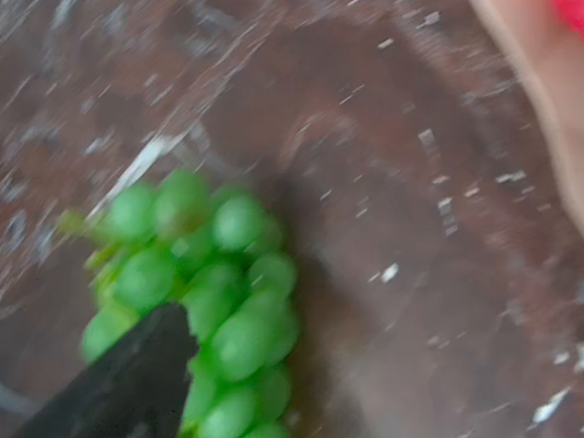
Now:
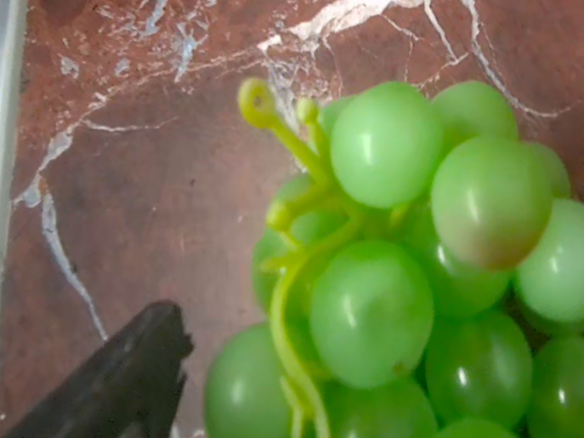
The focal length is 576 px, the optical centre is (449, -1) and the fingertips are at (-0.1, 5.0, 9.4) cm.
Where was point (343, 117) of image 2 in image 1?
[110, 209]
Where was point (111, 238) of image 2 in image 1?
[30, 367]
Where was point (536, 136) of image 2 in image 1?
[245, 180]
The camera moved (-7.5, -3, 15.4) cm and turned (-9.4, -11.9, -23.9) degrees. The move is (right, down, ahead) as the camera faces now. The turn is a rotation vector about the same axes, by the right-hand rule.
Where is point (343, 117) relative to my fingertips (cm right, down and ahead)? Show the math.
Match in image 1: (110, 209)
Lens distortion: small, but non-square pixels can throw off triangulation
Estimated depth ≈ 9.2 cm
Right of the camera = (x − centre x) × depth ÷ focal length = (343 − 449) × 9.2 ÷ 576 = -1.7 cm
Down from the camera = (y − centre y) × depth ÷ focal length = (117 − (-1)) × 9.2 ÷ 576 = 1.9 cm
Offset = (right, down, depth) − fingertips = (-1.7, 1.9, 9.2) − (-0.1, 5.0, 9.4) = (-1.6, -3.1, -0.2) cm
Between the fingers? no
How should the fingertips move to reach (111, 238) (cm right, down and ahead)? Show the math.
Match in image 1: (30, 367)
Lens distortion: small, but non-square pixels can throw off triangulation
Estimated depth ≈ 15.4 cm
Right of the camera ≈ -9.0 cm
Down from the camera ≈ 6.0 cm
Offset = (right, down, depth) − fingertips = (-9.0, 6.0, 15.4) − (-0.1, 5.0, 9.4) = (-8.9, 1.0, 6.0) cm
Between the fingers? no
